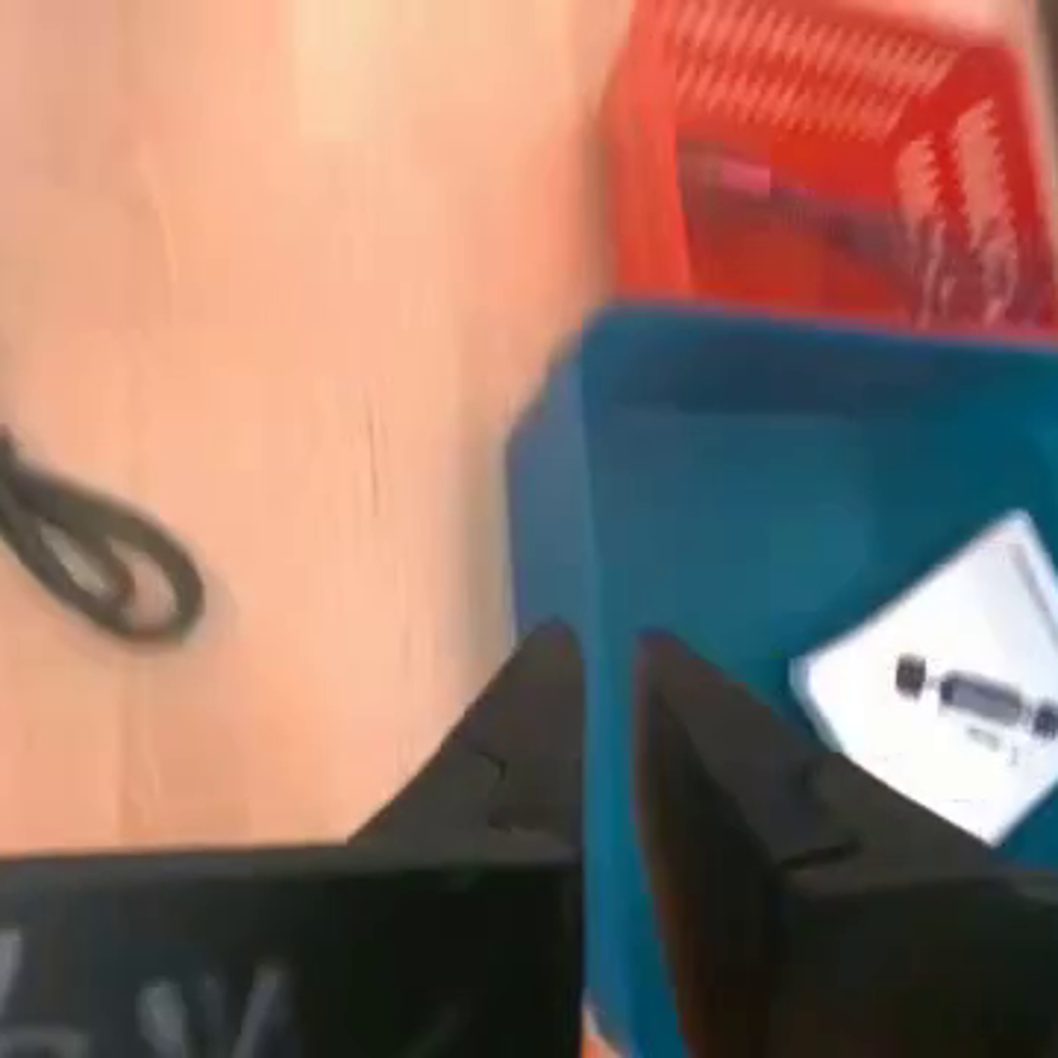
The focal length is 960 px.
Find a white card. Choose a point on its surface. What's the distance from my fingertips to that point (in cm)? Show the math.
Where the fingertips would meet: at (626, 687), depth ≈ 10.9 cm
White card: at (962, 700), depth ≈ 31.6 cm
Forward = object depth − fingertip depth = 31.6 − 10.9 = 20.7 cm
Right of the fingertips ≈ 13.2 cm
Down from the fingertips ≈ 4.0 cm
Distance = √(forward² + right² + down²) = √(20.7² + 13.2² + 4.0²) = 24.9 cm
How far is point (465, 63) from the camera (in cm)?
30.5
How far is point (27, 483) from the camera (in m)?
0.231
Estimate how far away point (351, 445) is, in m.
0.270
